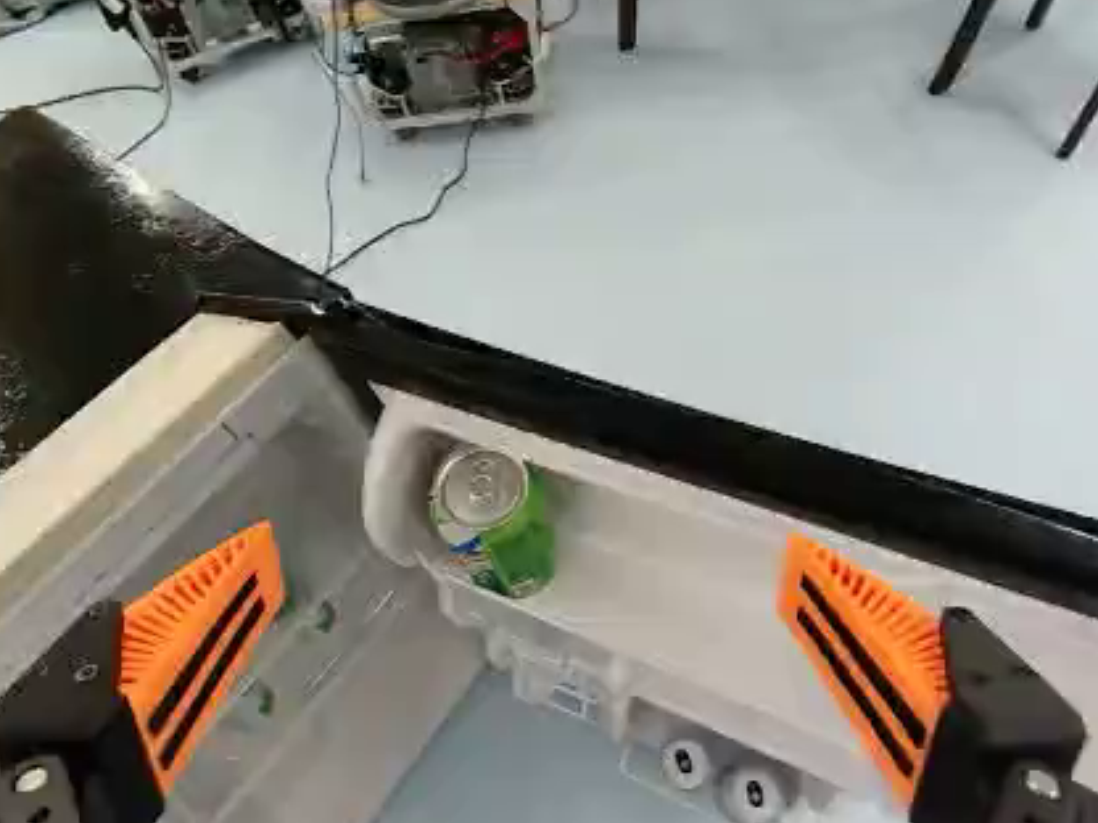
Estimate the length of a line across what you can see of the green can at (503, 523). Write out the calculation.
True span ≈ 6.3 cm
Opposite edges: (434, 523), (547, 523)
Span in pixels = 547 - 434 = 113 px
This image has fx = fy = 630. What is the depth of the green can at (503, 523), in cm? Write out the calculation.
Depth = focal length × true span / span in pixels = 630 × 6.3 / 113 = 35.1 cm
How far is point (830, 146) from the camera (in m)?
1.57
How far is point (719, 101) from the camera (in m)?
1.72
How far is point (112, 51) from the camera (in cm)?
226.6
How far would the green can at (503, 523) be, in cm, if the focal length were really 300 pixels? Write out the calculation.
Depth = focal length × true span / span in pixels = 300 × 6.3 / 113 = 16.7 cm
